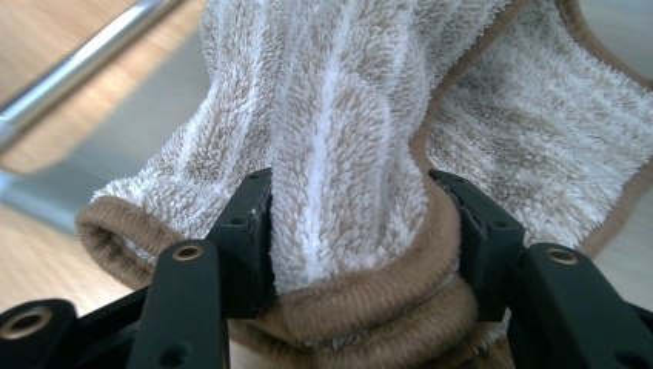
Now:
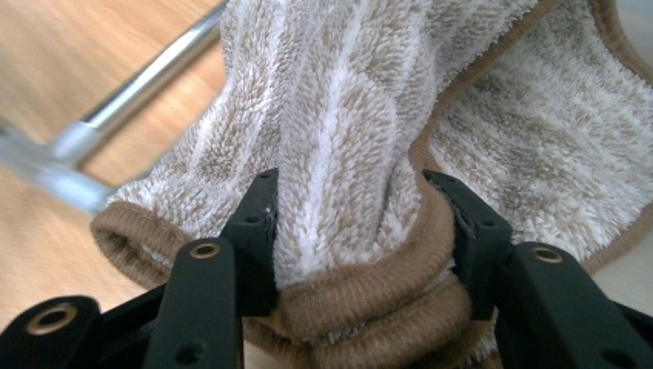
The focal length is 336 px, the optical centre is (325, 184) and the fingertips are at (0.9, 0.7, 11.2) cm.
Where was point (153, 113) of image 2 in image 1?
[69, 105]
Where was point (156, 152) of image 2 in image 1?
[72, 144]
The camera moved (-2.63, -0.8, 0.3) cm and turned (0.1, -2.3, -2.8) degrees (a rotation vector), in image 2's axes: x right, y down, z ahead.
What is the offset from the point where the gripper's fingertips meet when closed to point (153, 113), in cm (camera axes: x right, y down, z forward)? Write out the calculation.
Same point in image 1: (69, 105)
Lens distortion: small
Without the rotation = (69, 105) rotated by (-0.1, 2.3, 2.8) degrees = (94, 96)
Shift in x = 94 - 153 = -59 px
Pixels from centre = 94 - 325 = -231 px
Depth = (focal length * move right - pixels from centre * move ahead) / shift = (336 * (-2.63) - (-231) * 0.3) / (-59) = (-883.68 - (-69.3)) / (-59) = -814.38 / (-59) = 13.8 cm
Right of the camera = (x - centre x) * depth / focal length = (153 - 325) * 13.8 / 336 = -7.1 cm
Down from the camera = (y - centre y) * depth / focal length = (113 - 184) * 13.8 / 336 = -2.9 cm
Offset = (right, down, depth) - fingertips = (-7.1, -2.9, 13.8) - (0.9, 0.7, 11.2) = (-8.0, -3.6, 2.6) cm
If I closed now, would that point be between the fingertips? no
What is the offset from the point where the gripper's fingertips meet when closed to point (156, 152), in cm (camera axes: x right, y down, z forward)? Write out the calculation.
Same point in image 1: (72, 144)
Lens distortion: small
Without the rotation = (72, 144) rotated by (-0.1, 2.3, 2.8) degrees = (95, 134)
Shift in x = 95 - 156 = -61 px
Pixels from centre = 95 - 325 = -230 px
Depth = (focal length * move right - pixels from centre * move ahead) / shift = (336 * (-2.63) - (-230) * 0.3) / (-61) = (-883.68 - (-69)) / (-61) = -814.68 / (-61) = 13.4 cm
Right of the camera = (x - centre x) * depth / focal length = (156 - 325) * 13.4 / 336 = -6.7 cm
Down from the camera = (y - centre y) * depth / focal length = (152 - 184) * 13.4 / 336 = -1.3 cm
Offset = (right, down, depth) - fingertips = (-6.7, -1.3, 13.4) - (0.9, 0.7, 11.2) = (-7.6, -2.0, 2.2) cm
If I closed now, would that point be between the fingertips? no
